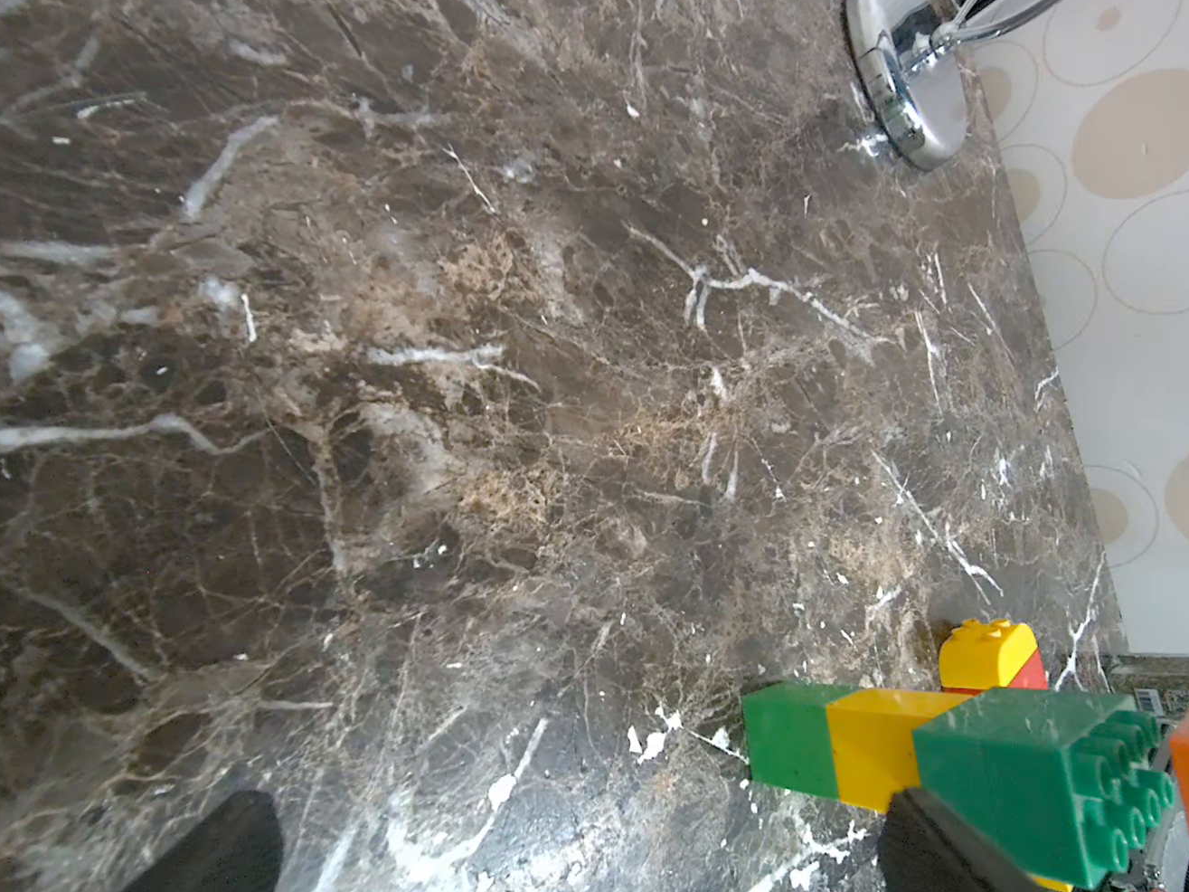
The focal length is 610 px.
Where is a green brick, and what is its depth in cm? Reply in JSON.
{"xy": [1033, 761], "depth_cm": 15.8}
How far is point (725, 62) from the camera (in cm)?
33.1
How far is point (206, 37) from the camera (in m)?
0.170
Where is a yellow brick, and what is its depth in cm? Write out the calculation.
Location: (985, 651)
Edge pixels: (940, 654), (1032, 654)
Apparent size = 1032 - 940 = 92 px
Actual size ~ 5.0 cm
Depth = focal length * actual size / apparent size = 610 * 5.0 / 92 = 33.2 cm
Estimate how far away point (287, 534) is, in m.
0.160
